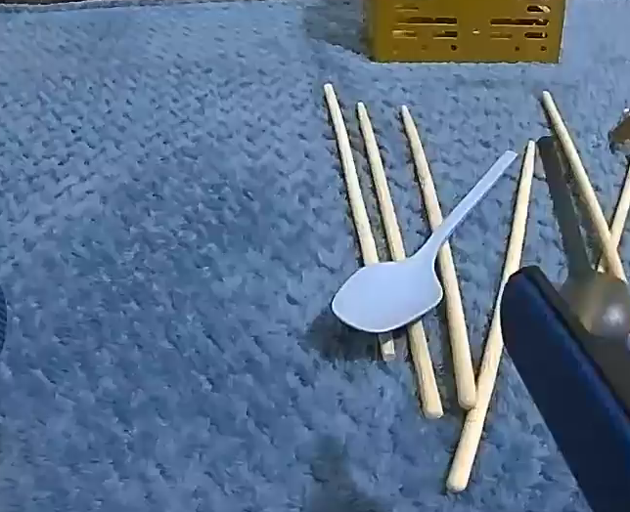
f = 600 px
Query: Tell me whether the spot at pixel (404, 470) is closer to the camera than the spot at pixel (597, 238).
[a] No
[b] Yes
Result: [b]
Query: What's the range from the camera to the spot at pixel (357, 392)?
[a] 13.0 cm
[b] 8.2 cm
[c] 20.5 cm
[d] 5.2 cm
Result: [c]
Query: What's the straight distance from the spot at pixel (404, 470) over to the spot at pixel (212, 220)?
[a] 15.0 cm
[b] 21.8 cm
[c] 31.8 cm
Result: [a]
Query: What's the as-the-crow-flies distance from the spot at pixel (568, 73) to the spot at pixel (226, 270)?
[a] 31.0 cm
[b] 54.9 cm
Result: [a]
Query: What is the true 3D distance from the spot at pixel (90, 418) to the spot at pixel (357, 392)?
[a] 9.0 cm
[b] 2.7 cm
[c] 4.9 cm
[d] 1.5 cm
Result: [a]
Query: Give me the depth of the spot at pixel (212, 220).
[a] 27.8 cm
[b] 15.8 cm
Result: [a]
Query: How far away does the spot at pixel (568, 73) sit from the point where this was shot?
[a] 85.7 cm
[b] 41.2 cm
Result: [b]
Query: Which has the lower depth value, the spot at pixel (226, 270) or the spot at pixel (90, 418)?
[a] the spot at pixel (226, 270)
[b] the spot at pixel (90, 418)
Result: [b]
